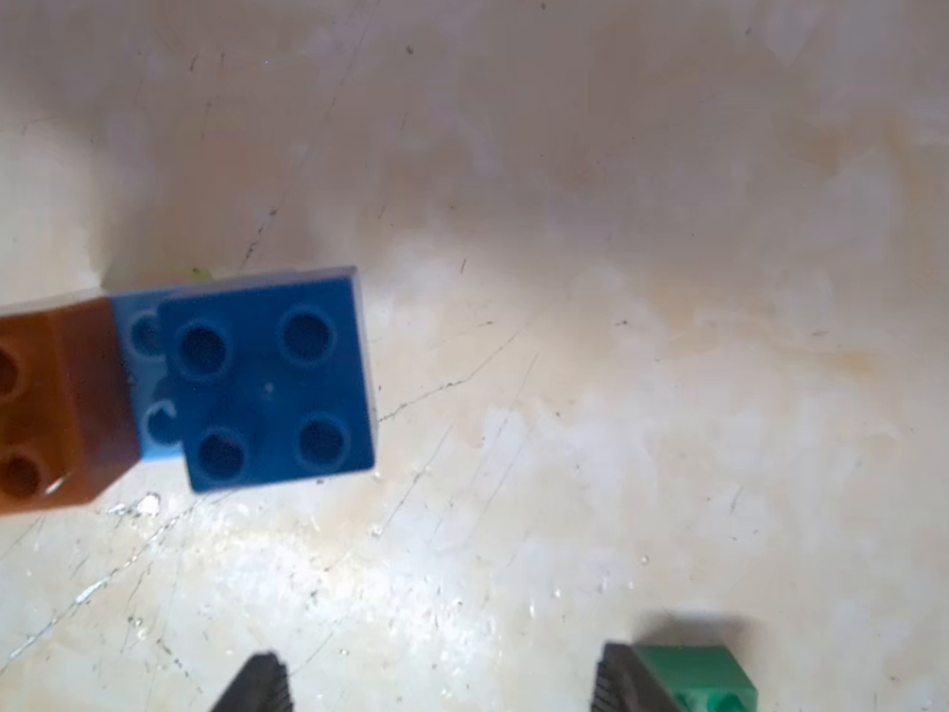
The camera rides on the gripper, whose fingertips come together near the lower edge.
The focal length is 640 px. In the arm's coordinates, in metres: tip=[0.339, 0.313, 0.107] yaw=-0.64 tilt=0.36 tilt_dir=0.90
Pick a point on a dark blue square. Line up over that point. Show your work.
Dark blue square: at (267, 336)
Going straight down, the gripper lands at: (429, 488)
Error right in the image ≈ -0.026 m
Error up in the image ≈ 0.050 m
Image right, in the arm's axes = (cos(yaw), sin(yaw)) = (cos(-0.64), sin(-0.64)) = (0.802, -0.597)
Image up, in the arm's axes = (-sin(yaw), cos(yaw)) = (0.597, 0.802)
Move = error right × image right + error up × image up = -0.026 × (0.802, -0.597) + 0.050 × (0.597, 0.802) = (0.009, 0.056) m
New position = tip + move = (0.339, 0.313) + (0.009, 0.056) = (0.348, 0.369) m
Distance to move = √(0.009² + 0.056²) = 0.057 m
Lined up already (within 0.02 m)? 0.057 ≥ 0.02, so no
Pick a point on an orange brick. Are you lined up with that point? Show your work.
Orange brick: at (2, 399)
Going straight down, the gripper lands at: (429, 488)
Error right in the image ≈ -0.068 m
Error up in the image ≈ 0.040 m
Image right, in the arm's axes = (cos(yaw), sin(yaw)) = (cos(-0.64), sin(-0.64)) = (0.802, -0.597)
Image up, in the arm's axes = (-sin(yaw), cos(yaw)) = (0.597, 0.802)
Move = error right × image right + error up × image up = -0.068 × (0.802, -0.597) + 0.040 × (0.597, 0.802) = (-0.031, 0.073) m
New position = tip + move = (0.339, 0.313) + (-0.031, 0.073) = (0.308, 0.386) m
Distance to move = √((-0.031)² + 0.073²) = 0.079 m
Lined up (within 0.02 m)? 0.079 ≥ 0.02, so no
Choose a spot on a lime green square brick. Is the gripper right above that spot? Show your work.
Lime green square brick: at (701, 674)
Going straight down, the gripper lands at: (429, 488)
Error right in the image ≈ 0.081 m
Error up in the image ≈ -0.050 m
Image right, in the arm's axes = (cos(yaw), sin(yaw)) = (cos(-0.64), sin(-0.64)) = (0.802, -0.597)
Image up, in the arm's axes = (-sin(yaw), cos(yaw)) = (0.597, 0.802)
Move = error right × image right + error up × image up = 0.081 × (0.802, -0.597) + (-0.050) × (0.597, 0.802) = (0.035, -0.088) m
New position = tip + move = (0.339, 0.313) + (0.035, -0.088) = (0.374, 0.225) m
Distance to move = √(0.035² + (-0.088)²) = 0.095 m
Lined up (within 0.02 m)? 0.095 ≥ 0.02, so no
